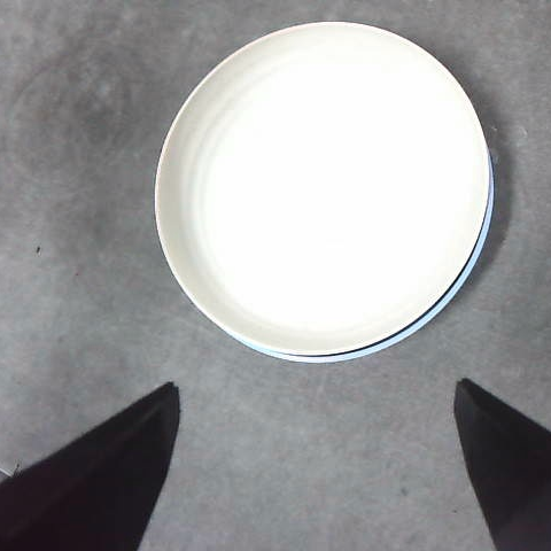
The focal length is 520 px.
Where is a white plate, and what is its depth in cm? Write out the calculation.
Position in the image: (325, 189)
Endpoints: (171, 269), (477, 116)
Size in the image = √((477 − 171)² + (269 − 116)²) = 342 px
Physical size ≈ 20.5 cm
Distance from the camera = focal length × physical size / size in the image = 520 × 20.5 / 342 = 31.2 cm
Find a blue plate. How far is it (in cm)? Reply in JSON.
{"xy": [480, 246], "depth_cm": 28.9}
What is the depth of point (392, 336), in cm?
28.9
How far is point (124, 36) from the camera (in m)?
0.417
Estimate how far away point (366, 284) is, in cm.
32.2
